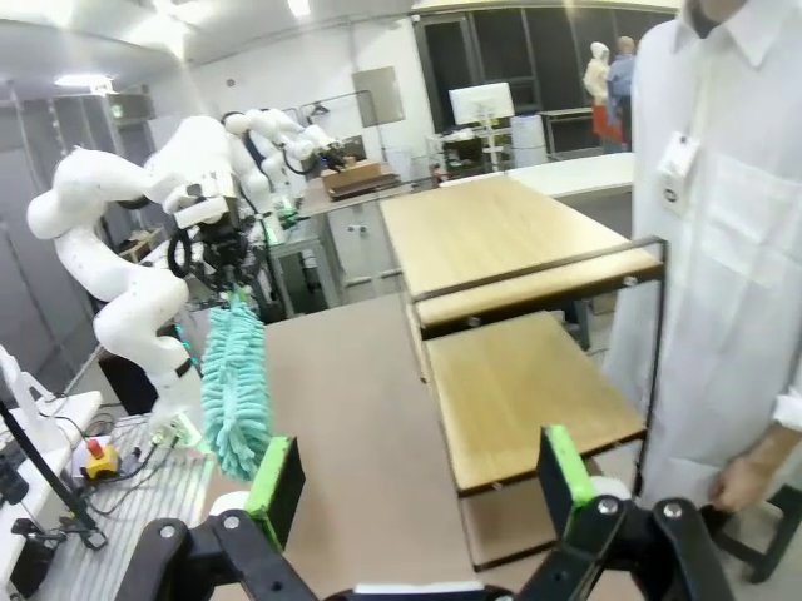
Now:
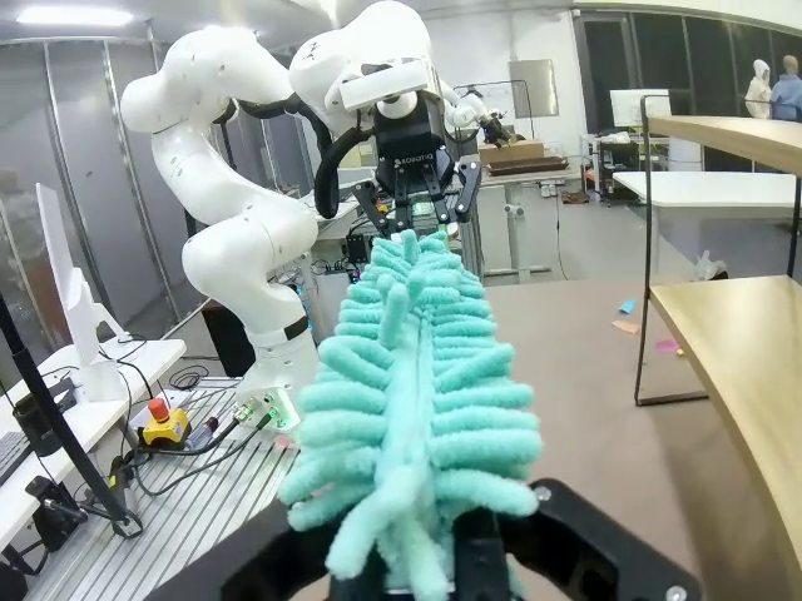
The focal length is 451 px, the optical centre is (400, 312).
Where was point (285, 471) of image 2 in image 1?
[198, 475]
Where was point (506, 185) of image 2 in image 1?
[351, 206]
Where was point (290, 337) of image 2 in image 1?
[180, 375]
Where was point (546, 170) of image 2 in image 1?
[382, 189]
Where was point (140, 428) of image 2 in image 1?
[83, 468]
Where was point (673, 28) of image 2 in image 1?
[513, 20]
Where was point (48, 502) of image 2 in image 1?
[32, 536]
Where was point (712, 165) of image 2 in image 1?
[562, 144]
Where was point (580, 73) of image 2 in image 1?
[423, 76]
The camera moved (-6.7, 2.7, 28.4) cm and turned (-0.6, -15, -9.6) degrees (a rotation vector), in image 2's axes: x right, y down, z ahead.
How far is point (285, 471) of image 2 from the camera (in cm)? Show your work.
Same point in image 1: (198, 475)
Lens distortion: too large to triangulate
Estimated depth ≈ 70.7 cm
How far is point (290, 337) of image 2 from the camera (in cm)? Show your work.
Same point in image 1: (180, 375)
Lens distortion: too large to triangulate
Estimated depth ≈ 75.7 cm
